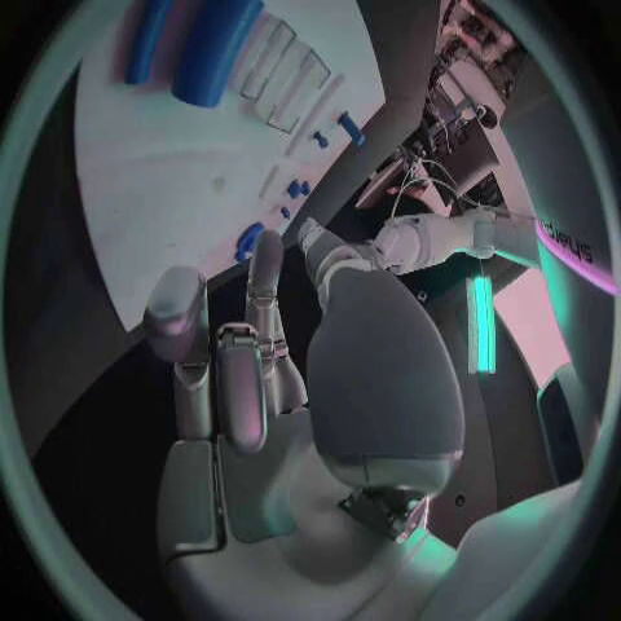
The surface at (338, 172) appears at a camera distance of 37.7 centimetres.
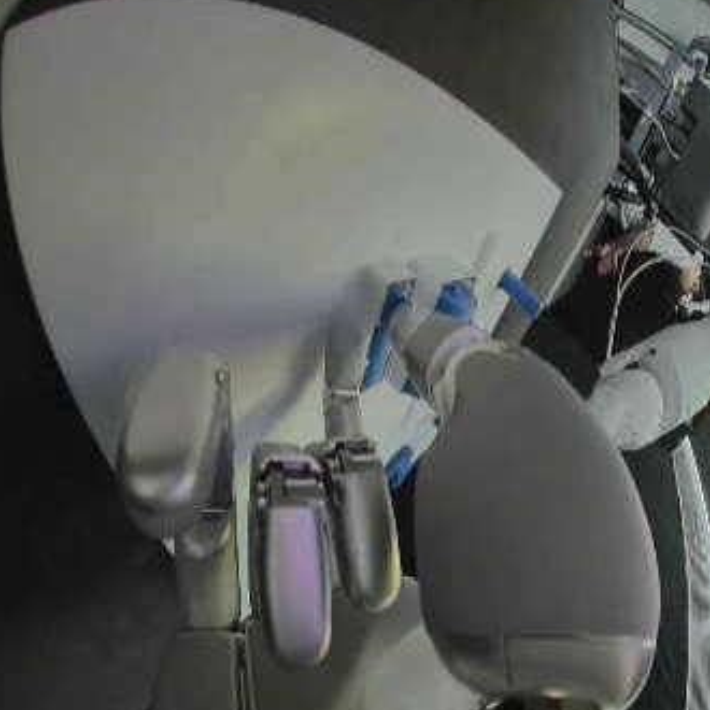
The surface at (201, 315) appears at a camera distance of 8.4 centimetres.
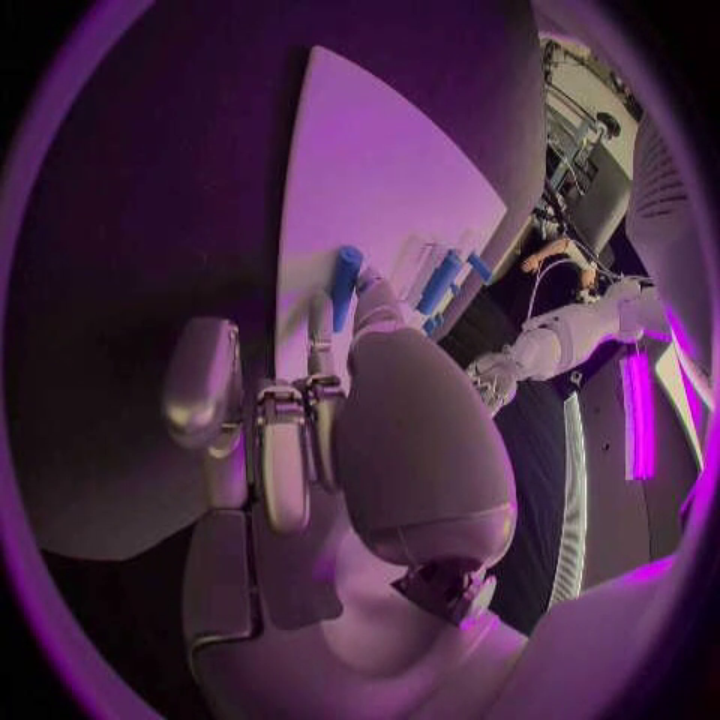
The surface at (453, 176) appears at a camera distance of 12.6 centimetres.
